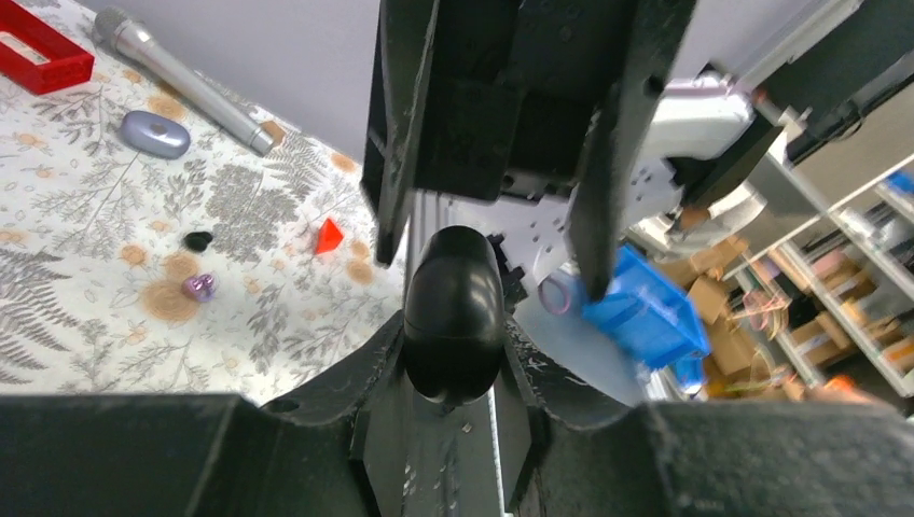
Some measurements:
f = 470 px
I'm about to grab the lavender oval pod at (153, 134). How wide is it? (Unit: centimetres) 4.4cm.
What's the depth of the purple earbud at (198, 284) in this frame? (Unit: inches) 16.7in.
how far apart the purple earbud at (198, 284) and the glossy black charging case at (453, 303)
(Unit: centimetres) 40.0cm.
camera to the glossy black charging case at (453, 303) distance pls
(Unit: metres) 0.102m.
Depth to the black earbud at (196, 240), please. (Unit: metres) 0.454m.
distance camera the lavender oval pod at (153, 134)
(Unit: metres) 0.483m.
